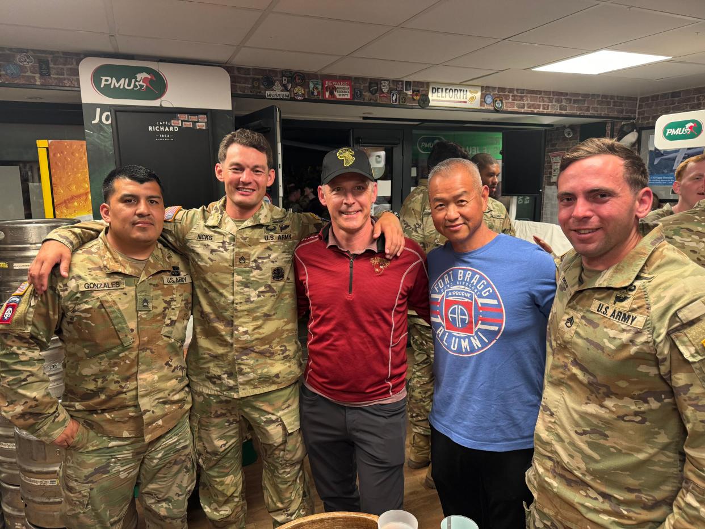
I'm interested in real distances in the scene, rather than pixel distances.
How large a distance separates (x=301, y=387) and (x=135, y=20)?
2.84 meters

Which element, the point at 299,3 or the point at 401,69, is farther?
the point at 401,69

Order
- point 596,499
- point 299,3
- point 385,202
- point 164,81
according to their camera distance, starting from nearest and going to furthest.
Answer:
point 596,499, point 299,3, point 164,81, point 385,202

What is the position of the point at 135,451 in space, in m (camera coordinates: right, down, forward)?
(-0.90, 0.78, 1.81)

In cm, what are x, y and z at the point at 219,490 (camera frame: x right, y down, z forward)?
(-64, 109, 209)

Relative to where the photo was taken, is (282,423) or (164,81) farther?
(164,81)

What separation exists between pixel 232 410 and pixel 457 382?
108 centimetres

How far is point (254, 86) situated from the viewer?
454cm

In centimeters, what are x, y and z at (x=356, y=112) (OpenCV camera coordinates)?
(5, -196, 557)

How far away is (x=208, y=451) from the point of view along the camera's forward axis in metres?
2.05

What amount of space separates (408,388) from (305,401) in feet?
4.78

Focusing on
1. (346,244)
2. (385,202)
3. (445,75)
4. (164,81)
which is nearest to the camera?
(346,244)

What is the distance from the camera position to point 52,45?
362cm

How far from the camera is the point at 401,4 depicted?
2.88 m

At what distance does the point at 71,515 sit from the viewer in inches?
69.4

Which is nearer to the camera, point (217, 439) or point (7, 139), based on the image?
point (217, 439)

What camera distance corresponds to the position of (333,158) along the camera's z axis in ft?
6.27

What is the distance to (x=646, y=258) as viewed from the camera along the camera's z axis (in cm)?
113

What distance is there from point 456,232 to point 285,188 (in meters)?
4.89

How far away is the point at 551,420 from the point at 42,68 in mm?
4682

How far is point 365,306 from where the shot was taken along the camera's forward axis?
5.91ft

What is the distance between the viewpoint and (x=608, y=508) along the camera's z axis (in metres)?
1.16

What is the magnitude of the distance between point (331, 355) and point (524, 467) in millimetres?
839
